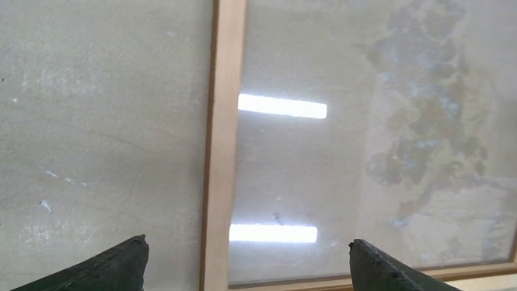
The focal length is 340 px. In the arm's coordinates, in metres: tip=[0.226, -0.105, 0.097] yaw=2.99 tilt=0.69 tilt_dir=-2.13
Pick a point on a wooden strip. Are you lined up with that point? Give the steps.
Wooden strip: at (228, 21)
Going straight down, the gripper lands at: (216, 199)
Offset right in the picture: about 0.009 m
Offset up in the picture: about 0.111 m
Picture right, in the arm's axes = (cos(yaw), sin(yaw)) = (cos(2.99), sin(2.99)) = (-0.989, 0.151)
Picture up, in the arm's axes = (-sin(yaw), cos(yaw)) = (-0.151, -0.989)
Move = offset right * picture right + offset up * picture up = 0.009 * (-0.989, 0.151) + 0.111 * (-0.151, -0.989) = (-0.026, -0.108) m
Goal = tip + move = (0.226, -0.105) + (-0.026, -0.108) = (0.200, -0.213) m
Distance to move = sqrt((-0.026)^2 + (-0.108)^2) = 0.111 m
Lined up (within 0.02 m)? 0.111 >= 0.02, so no
